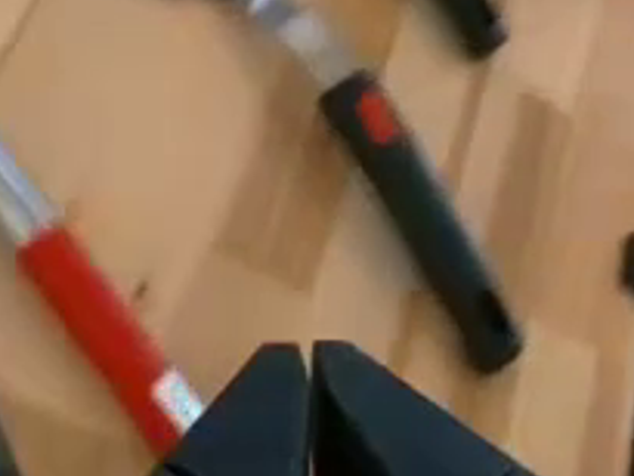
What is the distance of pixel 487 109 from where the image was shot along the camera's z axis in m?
0.424

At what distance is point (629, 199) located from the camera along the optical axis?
444 millimetres

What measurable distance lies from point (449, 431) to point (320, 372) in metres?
0.017

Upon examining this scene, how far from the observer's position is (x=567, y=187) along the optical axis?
0.429 meters

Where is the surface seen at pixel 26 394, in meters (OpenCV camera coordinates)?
(-0.089, 0.047, 0.299)

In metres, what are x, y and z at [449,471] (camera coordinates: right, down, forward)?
(0.010, 0.017, 0.075)

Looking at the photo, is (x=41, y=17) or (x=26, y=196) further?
(x=41, y=17)

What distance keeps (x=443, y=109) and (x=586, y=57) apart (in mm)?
90

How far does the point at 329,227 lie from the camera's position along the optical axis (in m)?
0.369

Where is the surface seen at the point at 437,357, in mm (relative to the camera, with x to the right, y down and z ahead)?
(43, 43, 371)

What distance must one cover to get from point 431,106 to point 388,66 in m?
0.024

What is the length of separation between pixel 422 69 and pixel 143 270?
0.154 m

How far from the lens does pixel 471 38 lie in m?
0.425

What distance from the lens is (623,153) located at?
0.452 meters

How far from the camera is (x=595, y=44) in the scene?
46.8cm

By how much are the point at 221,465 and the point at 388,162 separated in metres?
0.292

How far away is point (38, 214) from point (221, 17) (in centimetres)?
11.9

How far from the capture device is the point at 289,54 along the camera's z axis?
38.6 cm

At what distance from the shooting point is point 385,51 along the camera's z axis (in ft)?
1.344
